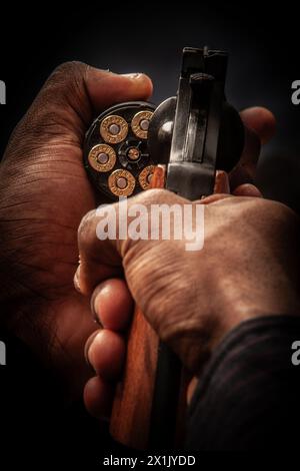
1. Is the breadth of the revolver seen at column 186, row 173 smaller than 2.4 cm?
no
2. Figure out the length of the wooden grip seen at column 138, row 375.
10.2 cm
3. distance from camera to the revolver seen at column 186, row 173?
26.1 cm
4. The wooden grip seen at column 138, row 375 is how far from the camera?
24.9 cm
